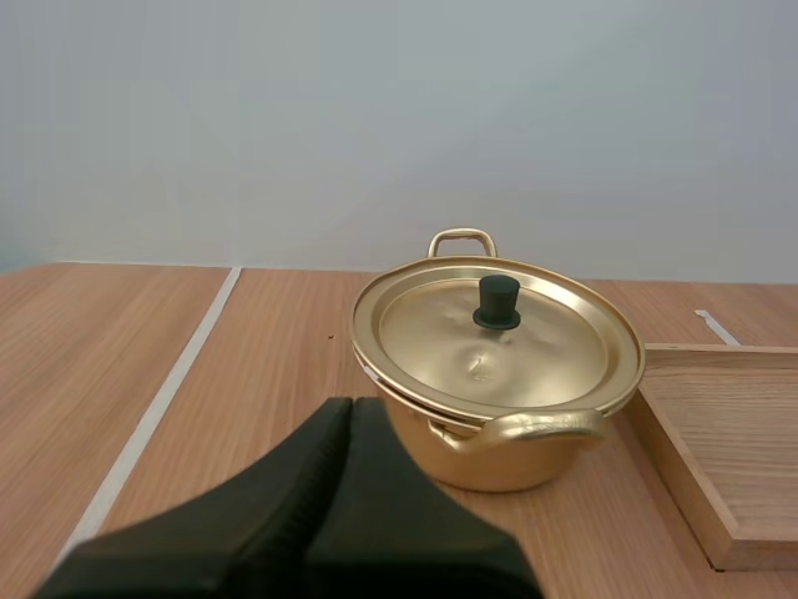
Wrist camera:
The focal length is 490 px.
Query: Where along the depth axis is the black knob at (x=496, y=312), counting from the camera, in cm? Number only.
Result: 27.9
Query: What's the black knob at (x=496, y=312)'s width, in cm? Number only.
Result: 2.0
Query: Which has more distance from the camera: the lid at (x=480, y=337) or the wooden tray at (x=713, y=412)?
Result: wooden tray
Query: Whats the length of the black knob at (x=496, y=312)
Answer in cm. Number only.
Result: 3.1
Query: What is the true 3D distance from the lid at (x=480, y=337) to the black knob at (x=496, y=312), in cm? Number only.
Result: 1.8
